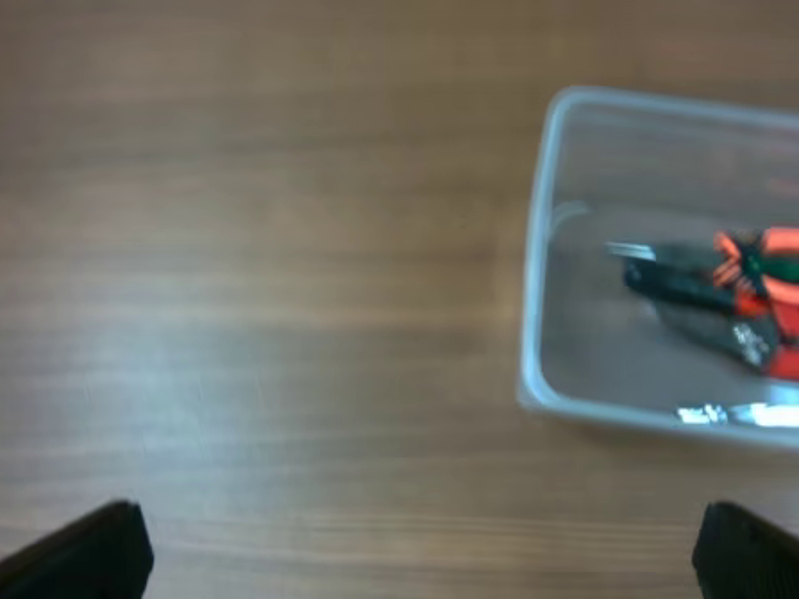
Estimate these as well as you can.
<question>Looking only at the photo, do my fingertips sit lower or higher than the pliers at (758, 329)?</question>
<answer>lower</answer>
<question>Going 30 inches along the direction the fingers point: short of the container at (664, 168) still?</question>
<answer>no</answer>
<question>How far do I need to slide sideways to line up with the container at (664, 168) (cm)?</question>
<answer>right 17.2 centimeters</answer>
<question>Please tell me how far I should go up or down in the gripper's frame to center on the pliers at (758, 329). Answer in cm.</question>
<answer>down 10.0 centimeters</answer>
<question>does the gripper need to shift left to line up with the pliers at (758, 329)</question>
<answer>no</answer>
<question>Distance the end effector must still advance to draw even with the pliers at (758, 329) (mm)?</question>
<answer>approximately 273 millimeters</answer>
